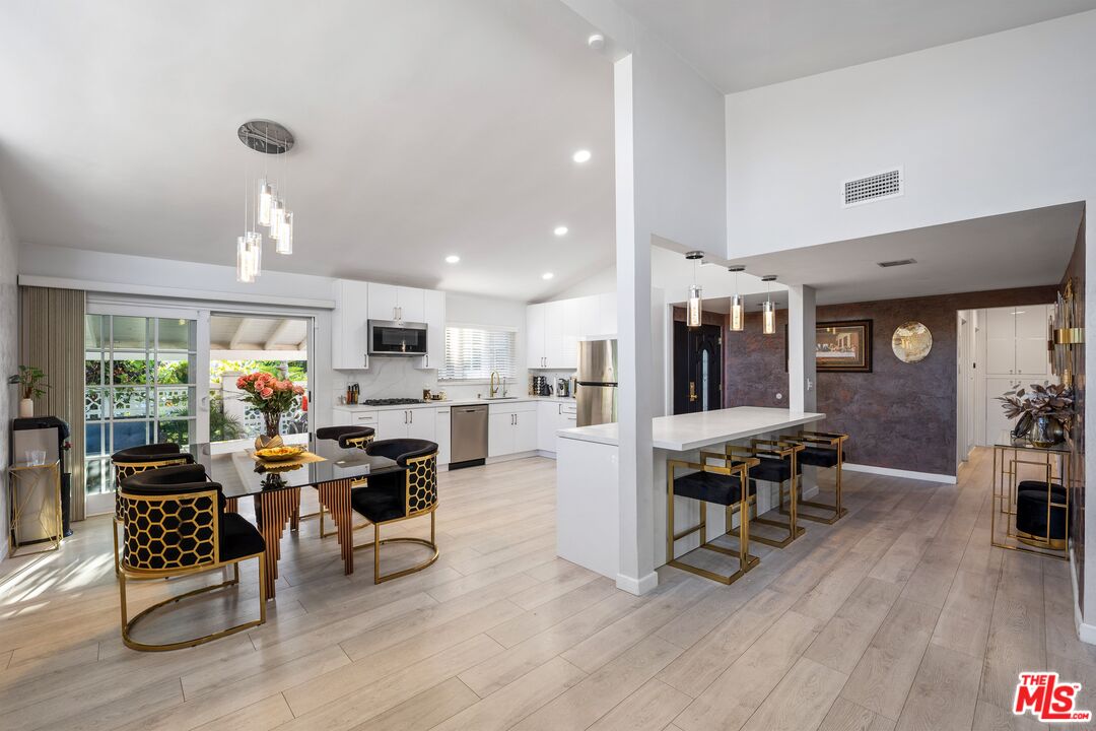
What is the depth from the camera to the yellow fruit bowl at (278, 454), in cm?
309.6
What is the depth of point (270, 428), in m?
3.219
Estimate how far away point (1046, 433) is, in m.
3.305
